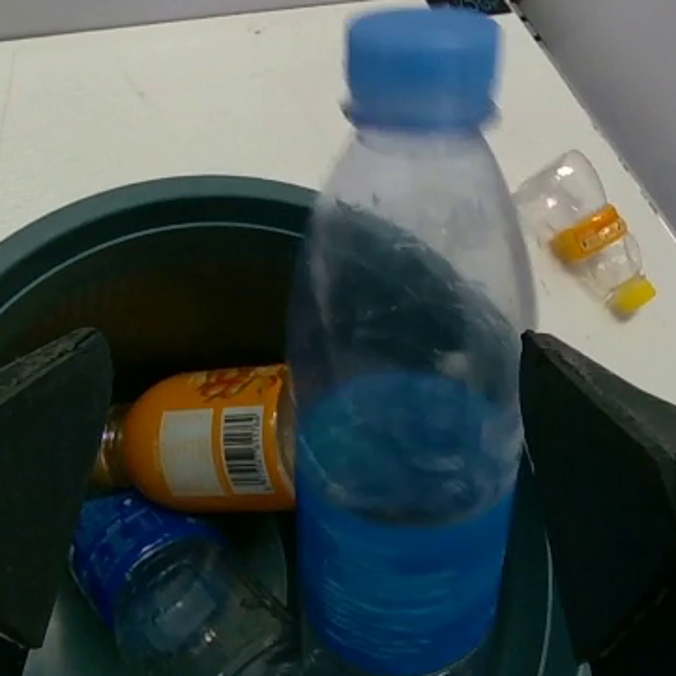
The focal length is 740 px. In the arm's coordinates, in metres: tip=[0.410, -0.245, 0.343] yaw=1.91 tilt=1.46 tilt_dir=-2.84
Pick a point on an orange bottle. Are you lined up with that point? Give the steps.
Orange bottle: pixel (205, 444)
Going straight down, the gripper lands at: (137, 553)
Offset right in the image ≈ 0.016 m
Offset up in the image ≈ 0.036 m
Image right, in the arm's axes = (cos(yaw), sin(yaw)) = (cos(1.91), sin(1.91)) = (-0.333, 0.943)
Image up, in the arm's axes = (-sin(yaw), cos(yaw)) = (-0.943, -0.333)
Move = offset right · image right + offset up · image up = 0.016 · (-0.333, 0.943) + 0.036 · (-0.943, -0.333) = (-0.039, 0.003) m
New position = tip + move = (0.410, -0.245) + (-0.039, 0.003) = (0.371, -0.242) m
Length of the move = √((-0.039)² + 0.003²) = 0.039 m
Lined up (within 0.02 m)? 0.039 ≥ 0.02, so no
